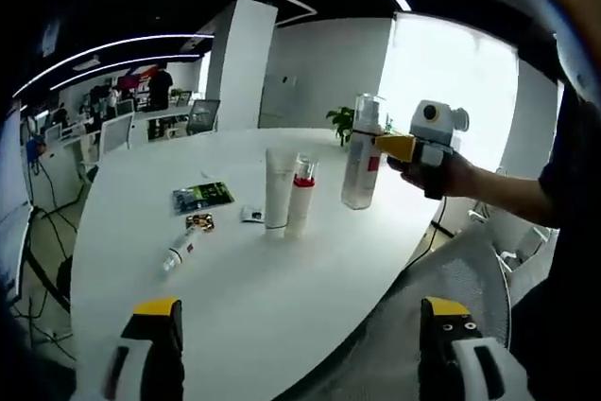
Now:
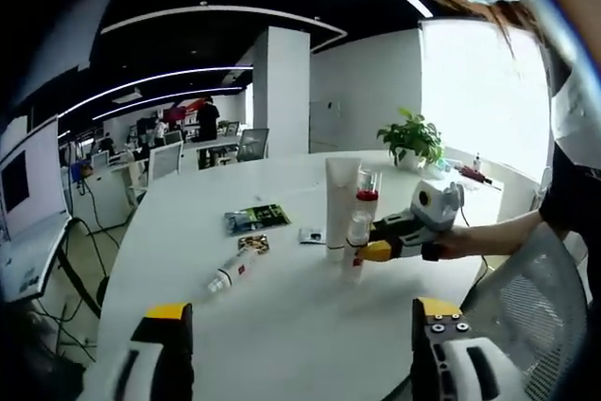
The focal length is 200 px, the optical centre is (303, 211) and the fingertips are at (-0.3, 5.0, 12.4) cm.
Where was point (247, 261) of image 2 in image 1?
[194, 240]
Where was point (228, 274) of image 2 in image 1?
[178, 253]
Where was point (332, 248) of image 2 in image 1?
[270, 228]
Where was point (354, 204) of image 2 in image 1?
[292, 190]
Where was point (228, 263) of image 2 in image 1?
[177, 242]
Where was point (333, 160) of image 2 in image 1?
[273, 149]
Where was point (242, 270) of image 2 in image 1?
[190, 248]
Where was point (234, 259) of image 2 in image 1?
[183, 238]
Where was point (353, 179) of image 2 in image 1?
[291, 167]
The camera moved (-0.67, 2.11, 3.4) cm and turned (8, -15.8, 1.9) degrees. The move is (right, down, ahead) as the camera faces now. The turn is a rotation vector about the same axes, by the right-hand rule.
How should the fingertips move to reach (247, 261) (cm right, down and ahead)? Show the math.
In image 1: (194, 240)
Lens distortion: too large to triangulate
Estimated depth ≈ 32.5 cm
Right of the camera ≈ -9.6 cm
Down from the camera ≈ 8.5 cm
Offset = (right, down, depth) − fingertips = (-9.6, 8.5, 32.5) − (-0.3, 5.0, 12.4) = (-9.3, 3.5, 20.1) cm
Between the fingers? no
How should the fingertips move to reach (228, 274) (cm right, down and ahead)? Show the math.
In image 1: (178, 253)
Lens distortion: too large to triangulate
Estimated depth ≈ 28.7 cm
Right of the camera ≈ -11.8 cm
Down from the camera ≈ 9.9 cm
Offset = (right, down, depth) − fingertips = (-11.8, 9.9, 28.7) − (-0.3, 5.0, 12.4) = (-11.5, 4.9, 16.3) cm
Between the fingers? no
